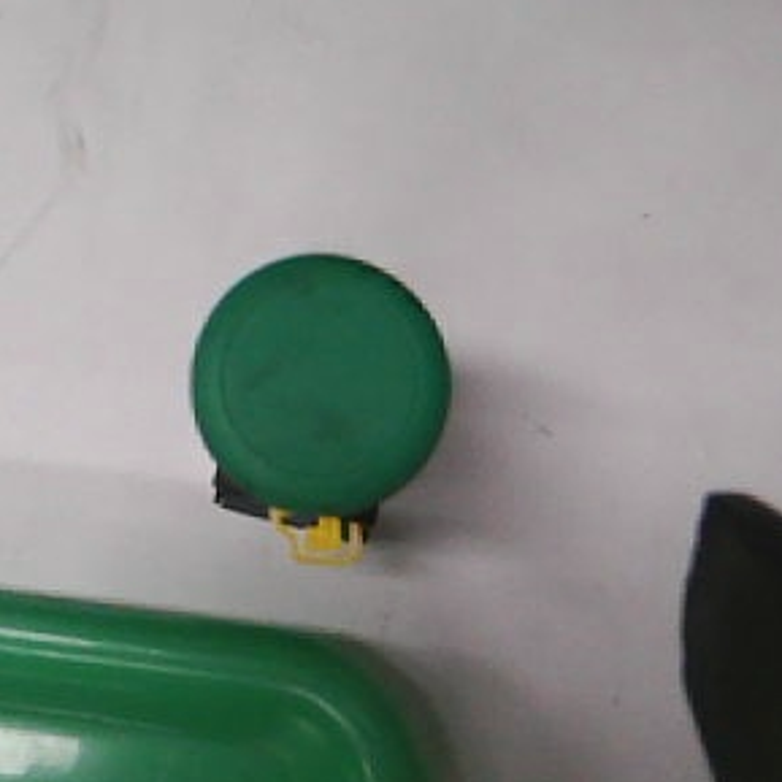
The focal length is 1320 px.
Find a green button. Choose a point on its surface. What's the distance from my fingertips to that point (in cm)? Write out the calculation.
Where the fingertips would meet: pixel (272, 610), depth ≈ 11.7 cm
Green button: pixel (323, 396), depth ≈ 18.4 cm
Ahead = object depth - fingertip depth = 18.4 - 11.7 = 6.7 cm
Right of the fingertips ≈ 0.8 cm
Down from the fingertips ≈ -1.1 cm
Total distance = sqrt(ahead^2 + right^2 + down^2) = sqrt(6.7^2 + 0.8^2 + (-1.1)^2) = 6.8 cm
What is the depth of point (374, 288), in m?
0.19
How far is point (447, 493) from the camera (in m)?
0.25
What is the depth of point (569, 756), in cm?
24.0
